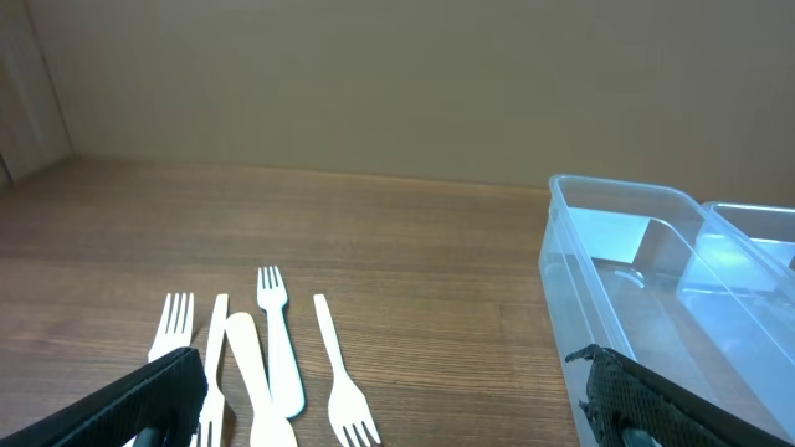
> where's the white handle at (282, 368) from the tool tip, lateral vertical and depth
left: 8.4 centimetres, down: 15.0 centimetres, forward: 14.6 centimetres
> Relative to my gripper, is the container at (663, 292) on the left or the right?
right
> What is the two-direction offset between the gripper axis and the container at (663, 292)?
right: 27.1 centimetres, down: 16.9 centimetres
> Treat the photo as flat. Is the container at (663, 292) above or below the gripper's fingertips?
above
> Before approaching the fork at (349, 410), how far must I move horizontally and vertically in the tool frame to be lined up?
left: 3.2 centimetres, down: 15.8 centimetres
